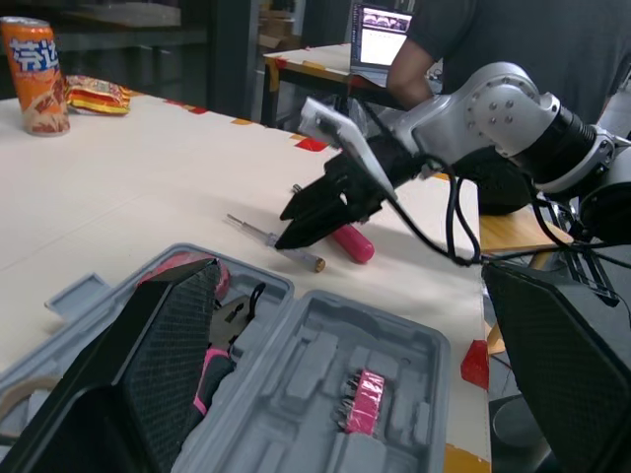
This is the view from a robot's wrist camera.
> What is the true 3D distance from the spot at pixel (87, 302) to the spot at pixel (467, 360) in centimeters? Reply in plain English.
Roughly 29.2 cm in a straight line.
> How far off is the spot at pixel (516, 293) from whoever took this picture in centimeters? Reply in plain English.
About 8.6 cm from the camera.
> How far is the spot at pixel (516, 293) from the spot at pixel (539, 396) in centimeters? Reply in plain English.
Looks like 2.2 cm.
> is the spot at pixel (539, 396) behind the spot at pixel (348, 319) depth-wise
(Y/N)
N
